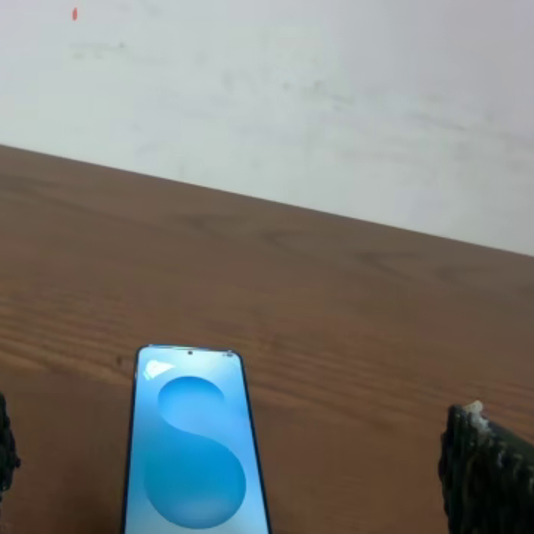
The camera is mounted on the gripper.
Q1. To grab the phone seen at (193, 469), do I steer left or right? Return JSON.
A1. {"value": "left"}

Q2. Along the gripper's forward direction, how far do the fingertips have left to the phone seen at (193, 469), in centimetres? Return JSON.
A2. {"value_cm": 11.9}

